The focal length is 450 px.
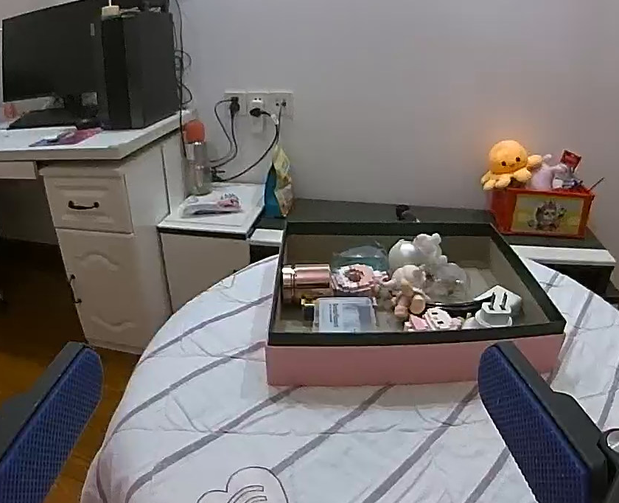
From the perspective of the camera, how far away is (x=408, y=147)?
60.37 inches

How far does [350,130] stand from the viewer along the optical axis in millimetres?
1540

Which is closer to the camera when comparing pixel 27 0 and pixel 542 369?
pixel 542 369

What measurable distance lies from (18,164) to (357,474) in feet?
4.38

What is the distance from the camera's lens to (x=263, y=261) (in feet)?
1.99

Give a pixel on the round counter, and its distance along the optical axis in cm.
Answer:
[371,467], 31.4 cm

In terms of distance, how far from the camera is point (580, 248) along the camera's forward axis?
4.220 feet

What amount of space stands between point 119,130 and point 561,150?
1531 mm

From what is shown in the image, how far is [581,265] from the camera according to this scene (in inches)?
48.33

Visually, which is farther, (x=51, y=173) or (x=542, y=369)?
(x=51, y=173)

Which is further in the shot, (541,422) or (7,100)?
(7,100)

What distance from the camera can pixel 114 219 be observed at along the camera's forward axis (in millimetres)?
1214

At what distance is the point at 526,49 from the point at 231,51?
3.405 ft

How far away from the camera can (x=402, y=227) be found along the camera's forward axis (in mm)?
582

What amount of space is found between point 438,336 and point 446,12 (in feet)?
4.33

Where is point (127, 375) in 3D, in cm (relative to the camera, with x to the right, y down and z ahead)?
(-58.5, 41.2, 136.3)

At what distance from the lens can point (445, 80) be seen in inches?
55.73

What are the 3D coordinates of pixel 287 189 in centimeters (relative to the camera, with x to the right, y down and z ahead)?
(-7.6, -20.8, 152.8)
